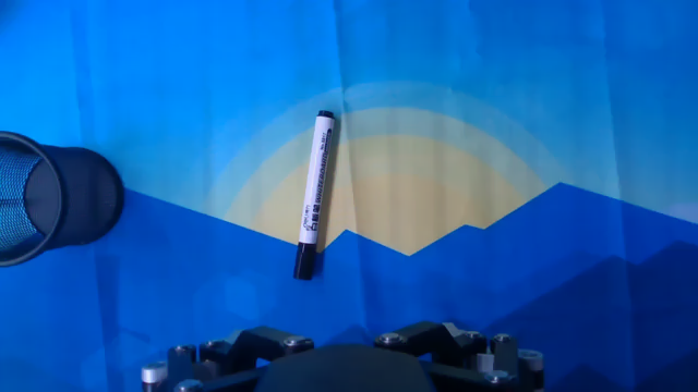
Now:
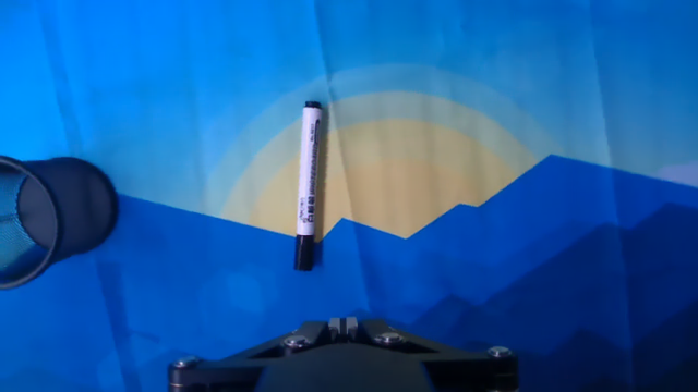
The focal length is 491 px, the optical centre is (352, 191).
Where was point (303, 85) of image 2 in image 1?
[317, 95]
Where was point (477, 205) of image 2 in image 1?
[483, 227]
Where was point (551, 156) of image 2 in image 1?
[560, 184]
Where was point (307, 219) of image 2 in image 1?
[310, 227]
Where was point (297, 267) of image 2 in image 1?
[296, 275]
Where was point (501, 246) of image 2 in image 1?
[504, 271]
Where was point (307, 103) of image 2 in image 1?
[320, 113]
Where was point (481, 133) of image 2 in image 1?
[491, 155]
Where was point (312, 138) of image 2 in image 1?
[322, 147]
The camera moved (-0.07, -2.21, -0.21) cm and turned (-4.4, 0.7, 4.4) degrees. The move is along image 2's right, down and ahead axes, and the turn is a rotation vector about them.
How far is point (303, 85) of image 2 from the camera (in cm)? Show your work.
Same point in image 1: (317, 95)
Lens distortion: small
With the camera's turn undone = (317, 95) rotated by (4.4, -0.7, -4.4) degrees = (301, 58)
Shift in y = 58 − 85 = -27 px
Pixels from centre = 58 − 191 = -133 px
Depth = (focal length × move down − pixels from centre × move ahead) / shift = (491 × (-2.21) − (-133) × (-0.21)) / (-27) = (-1085.11 − 27.93) / (-27) = -1113.04 / (-27) = 41.2 cm
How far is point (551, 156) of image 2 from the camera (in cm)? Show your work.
Same point in image 1: (560, 184)
Lens distortion: small
With the camera's turn undone = (560, 184) rotated by (4.4, -0.7, -4.4) degrees = (551, 131)
Shift in y = 131 − 156 = -25 px
Pixels from centre = 131 − 191 = -60 px
Depth = (focal length × move down − pixels from centre × move ahead) / shift = (491 × (-2.21) − (-60) × (-0.21)) / (-25) = (-1085.11 − 12.6) / (-25) = -1097.71 / (-25) = 43.9 cm
